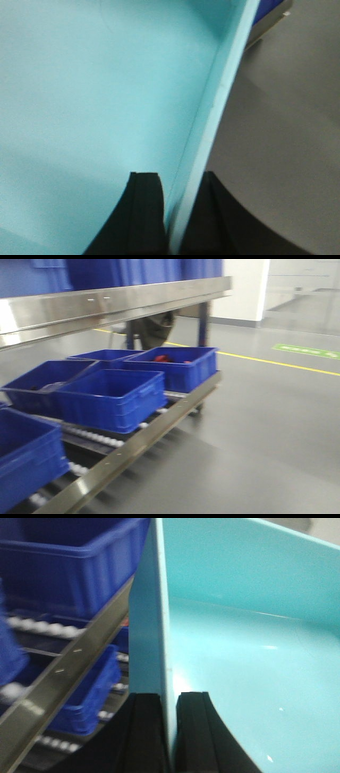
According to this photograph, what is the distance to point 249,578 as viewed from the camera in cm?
25.6

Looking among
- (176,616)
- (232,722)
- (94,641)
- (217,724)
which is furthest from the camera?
(94,641)

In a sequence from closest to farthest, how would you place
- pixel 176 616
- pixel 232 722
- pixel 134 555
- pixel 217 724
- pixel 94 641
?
pixel 217 724, pixel 232 722, pixel 176 616, pixel 94 641, pixel 134 555

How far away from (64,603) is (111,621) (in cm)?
12.0

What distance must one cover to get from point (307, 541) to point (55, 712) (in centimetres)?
45.9

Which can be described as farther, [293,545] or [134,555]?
[134,555]

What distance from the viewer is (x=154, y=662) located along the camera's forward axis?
0.130 m

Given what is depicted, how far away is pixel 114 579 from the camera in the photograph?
2.036ft

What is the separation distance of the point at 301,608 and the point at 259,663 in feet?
0.320

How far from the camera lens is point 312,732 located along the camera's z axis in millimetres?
230

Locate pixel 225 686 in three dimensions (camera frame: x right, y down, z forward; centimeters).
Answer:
(5.1, 4.3, 21.7)

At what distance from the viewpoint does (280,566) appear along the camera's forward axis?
259 millimetres

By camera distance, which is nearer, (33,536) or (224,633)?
(224,633)

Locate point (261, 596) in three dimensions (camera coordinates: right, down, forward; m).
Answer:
(0.101, -0.038, 0.273)

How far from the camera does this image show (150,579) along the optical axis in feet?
0.536

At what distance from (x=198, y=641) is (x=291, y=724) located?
10.5 centimetres

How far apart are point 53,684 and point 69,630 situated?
0.475ft

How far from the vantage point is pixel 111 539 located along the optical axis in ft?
1.836

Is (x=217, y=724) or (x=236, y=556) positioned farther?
(x=236, y=556)

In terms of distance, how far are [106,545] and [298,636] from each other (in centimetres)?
41.4

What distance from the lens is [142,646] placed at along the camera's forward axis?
0.168m

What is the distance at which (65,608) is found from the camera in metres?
0.568

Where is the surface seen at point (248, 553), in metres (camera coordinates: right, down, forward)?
(0.077, -0.074, 0.244)
